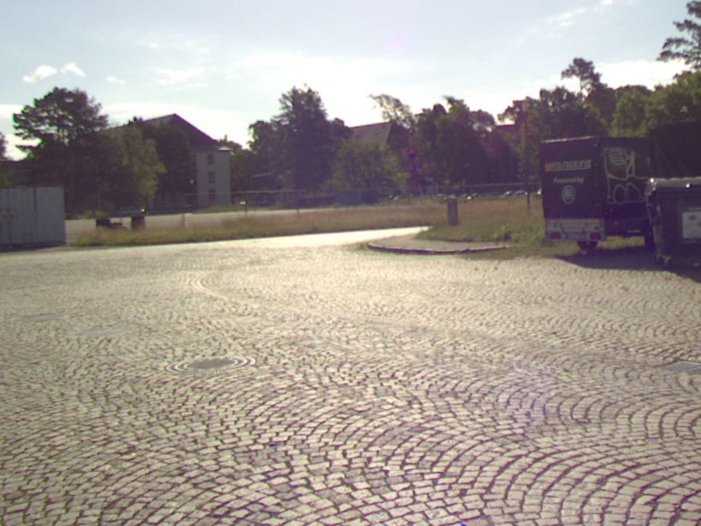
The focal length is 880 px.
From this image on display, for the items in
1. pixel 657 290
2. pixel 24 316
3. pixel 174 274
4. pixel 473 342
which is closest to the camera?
pixel 473 342

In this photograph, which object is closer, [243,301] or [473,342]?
[473,342]

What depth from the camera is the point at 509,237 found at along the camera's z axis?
2193 centimetres

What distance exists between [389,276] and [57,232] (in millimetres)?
27765

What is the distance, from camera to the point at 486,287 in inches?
486

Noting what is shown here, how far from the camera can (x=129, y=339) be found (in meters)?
9.36

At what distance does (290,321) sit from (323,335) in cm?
152

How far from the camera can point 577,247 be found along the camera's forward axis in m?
18.0

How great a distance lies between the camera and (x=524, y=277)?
1326 cm

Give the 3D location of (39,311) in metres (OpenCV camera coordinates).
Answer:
(-4.34, 0.65, 12.80)

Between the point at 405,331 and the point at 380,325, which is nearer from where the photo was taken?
the point at 405,331

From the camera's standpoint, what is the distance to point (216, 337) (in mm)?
9130

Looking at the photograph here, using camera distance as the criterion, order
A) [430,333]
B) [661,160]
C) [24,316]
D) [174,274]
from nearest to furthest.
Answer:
[430,333] < [24,316] < [661,160] < [174,274]

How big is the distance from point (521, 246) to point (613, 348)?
11796 mm

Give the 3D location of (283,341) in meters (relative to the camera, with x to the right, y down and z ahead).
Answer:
(-0.63, 0.73, 8.59)

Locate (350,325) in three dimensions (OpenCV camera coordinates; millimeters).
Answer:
(13, 650, 9562)

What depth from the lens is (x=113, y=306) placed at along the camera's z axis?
12.9 meters

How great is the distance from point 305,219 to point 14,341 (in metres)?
36.7

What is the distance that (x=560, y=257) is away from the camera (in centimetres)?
1630

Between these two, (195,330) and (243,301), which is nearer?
(195,330)

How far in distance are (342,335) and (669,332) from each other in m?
3.19

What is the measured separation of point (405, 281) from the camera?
13782mm

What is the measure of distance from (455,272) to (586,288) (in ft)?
10.8
